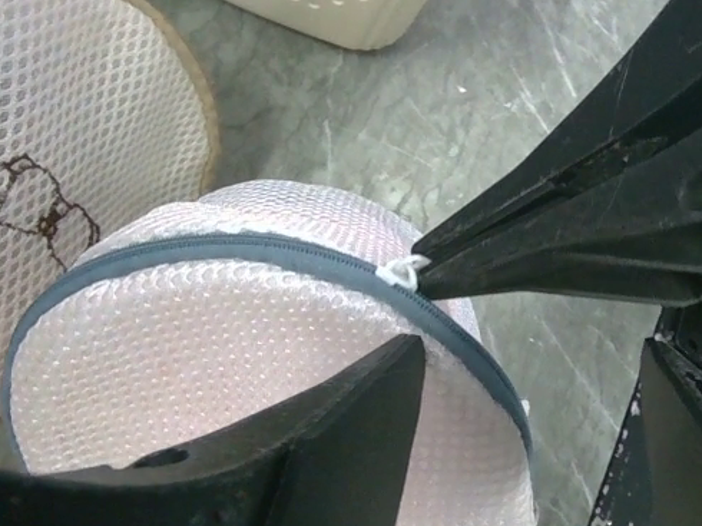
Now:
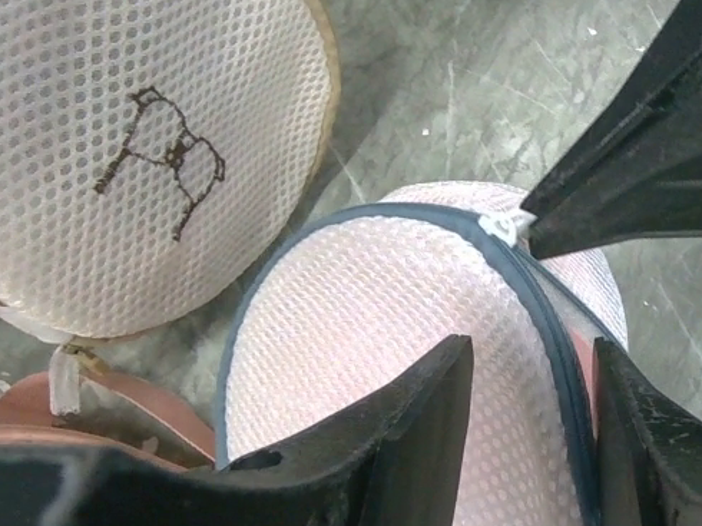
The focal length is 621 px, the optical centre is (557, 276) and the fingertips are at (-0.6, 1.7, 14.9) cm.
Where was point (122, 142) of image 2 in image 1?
out of view
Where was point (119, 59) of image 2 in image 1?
out of view
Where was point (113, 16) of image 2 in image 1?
out of view
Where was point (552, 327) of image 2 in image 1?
[477, 350]
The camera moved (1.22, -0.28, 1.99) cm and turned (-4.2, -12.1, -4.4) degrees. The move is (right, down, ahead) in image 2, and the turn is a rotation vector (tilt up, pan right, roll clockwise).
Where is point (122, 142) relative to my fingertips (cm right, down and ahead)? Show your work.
Same point in image 1: out of view, so can't triangulate
Depth ~ 19.7 cm
Right of the camera ~ -14.0 cm
Down from the camera ~ -4.3 cm
Offset = (right, down, depth) - fingertips = (-14.0, -4.3, 19.7) - (-0.6, 1.7, 14.9) = (-13.4, -6.0, 4.8) cm
Between the fingers? no
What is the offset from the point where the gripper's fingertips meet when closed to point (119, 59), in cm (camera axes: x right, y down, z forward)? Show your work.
Same point in image 1: out of view, so can't triangulate
Depth ~ 18.7 cm
Right of the camera ~ -13.4 cm
Down from the camera ~ -6.6 cm
Offset = (right, down, depth) - fingertips = (-13.4, -6.6, 18.7) - (-0.6, 1.7, 14.9) = (-12.8, -8.3, 3.8) cm
Between the fingers? no
